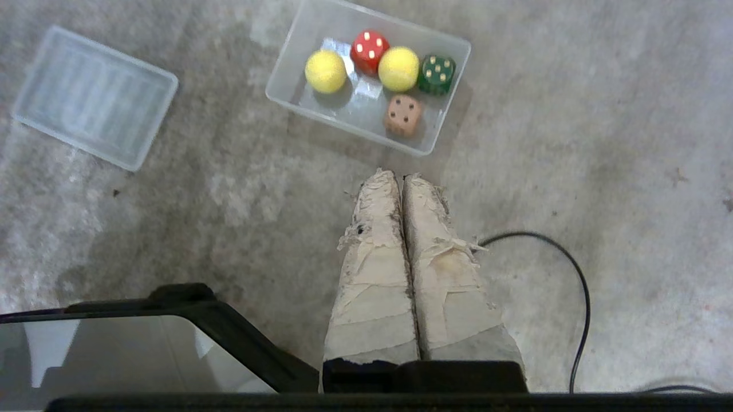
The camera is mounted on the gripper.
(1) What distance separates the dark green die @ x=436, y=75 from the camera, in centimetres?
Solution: Somewhere near 55.0 centimetres.
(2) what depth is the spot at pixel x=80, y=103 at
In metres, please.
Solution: About 0.655 metres from the camera.
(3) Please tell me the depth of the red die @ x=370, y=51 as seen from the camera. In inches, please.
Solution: The depth is 22.1 inches.
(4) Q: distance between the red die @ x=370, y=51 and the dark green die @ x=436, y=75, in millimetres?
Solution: Straight line: 108 millimetres.
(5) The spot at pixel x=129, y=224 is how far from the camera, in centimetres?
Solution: Roughly 63.5 centimetres from the viewpoint.
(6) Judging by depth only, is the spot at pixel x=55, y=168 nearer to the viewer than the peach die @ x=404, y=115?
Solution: no
